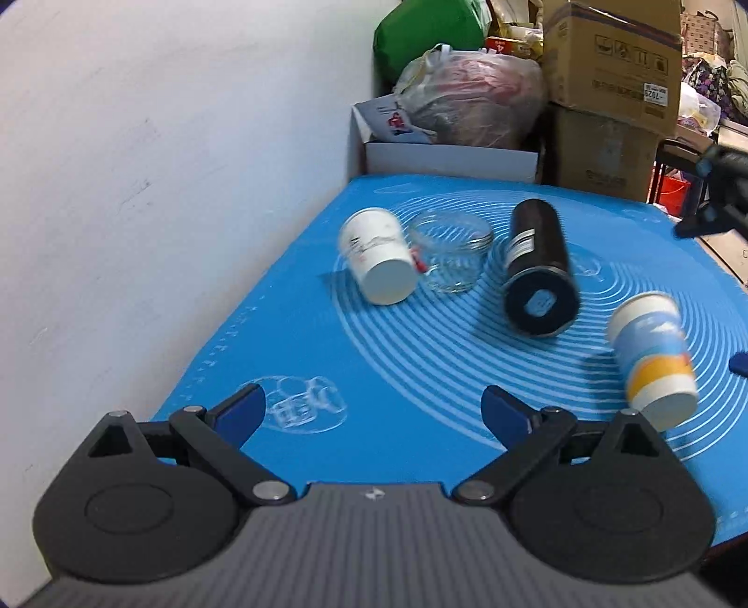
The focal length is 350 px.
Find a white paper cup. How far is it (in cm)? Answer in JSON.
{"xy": [379, 255], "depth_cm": 30.5}
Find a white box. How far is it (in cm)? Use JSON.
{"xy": [449, 155], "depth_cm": 67.2}
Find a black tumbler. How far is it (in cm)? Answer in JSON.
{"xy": [538, 269], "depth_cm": 25.0}
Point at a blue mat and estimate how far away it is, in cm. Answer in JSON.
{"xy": [327, 337], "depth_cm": 29.6}
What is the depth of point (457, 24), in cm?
62.8
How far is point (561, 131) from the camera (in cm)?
64.7
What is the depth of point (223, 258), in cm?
33.9
